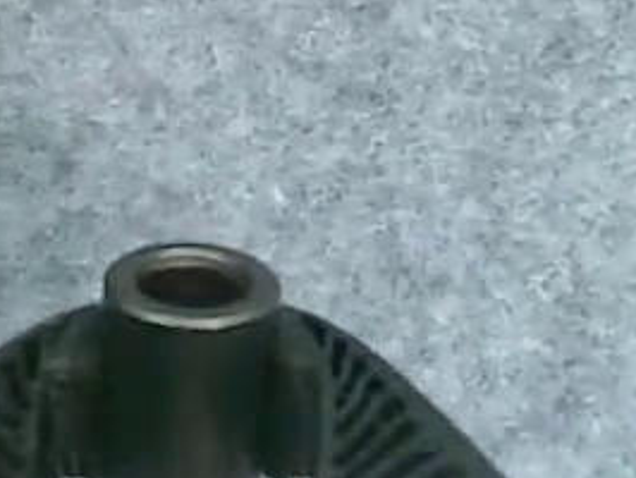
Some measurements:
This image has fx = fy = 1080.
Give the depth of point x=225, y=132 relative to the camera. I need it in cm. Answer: 16.0
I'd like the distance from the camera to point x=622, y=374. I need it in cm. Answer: 16.1
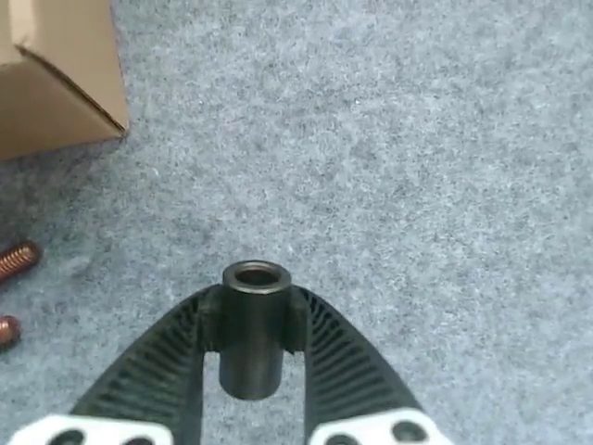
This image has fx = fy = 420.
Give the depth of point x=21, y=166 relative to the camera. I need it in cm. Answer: 16.0
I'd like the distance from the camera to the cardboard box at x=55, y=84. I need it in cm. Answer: 11.8
